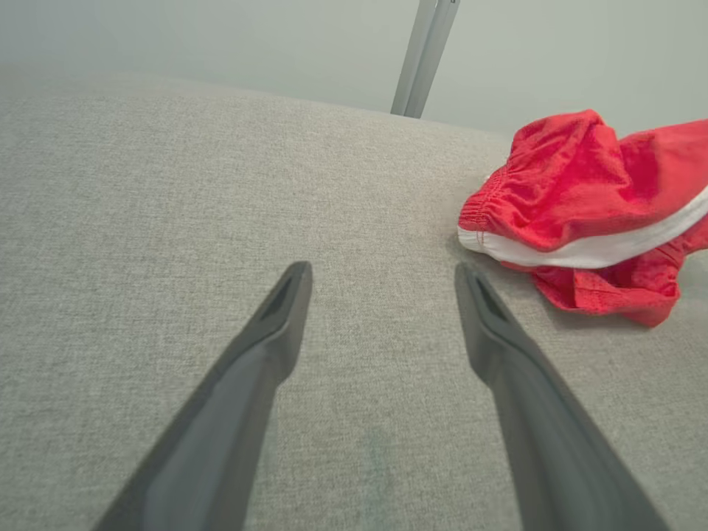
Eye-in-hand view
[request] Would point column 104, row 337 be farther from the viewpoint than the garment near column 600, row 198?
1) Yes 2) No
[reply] 2) No
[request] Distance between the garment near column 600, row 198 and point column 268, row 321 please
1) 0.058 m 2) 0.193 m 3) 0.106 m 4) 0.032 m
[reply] 2) 0.193 m
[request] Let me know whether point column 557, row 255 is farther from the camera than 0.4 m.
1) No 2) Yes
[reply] 1) No
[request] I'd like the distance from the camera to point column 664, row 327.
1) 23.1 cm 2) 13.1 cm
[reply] 1) 23.1 cm
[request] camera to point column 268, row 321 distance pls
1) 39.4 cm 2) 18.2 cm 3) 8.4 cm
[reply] 3) 8.4 cm
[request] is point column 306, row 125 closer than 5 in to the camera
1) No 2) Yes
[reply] 1) No
